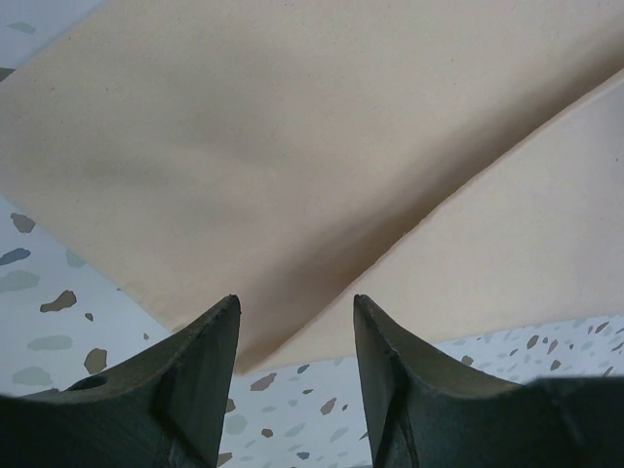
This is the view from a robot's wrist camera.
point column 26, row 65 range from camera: 15.4 centimetres.
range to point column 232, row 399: 28.3 centimetres.
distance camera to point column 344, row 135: 21.6 centimetres.
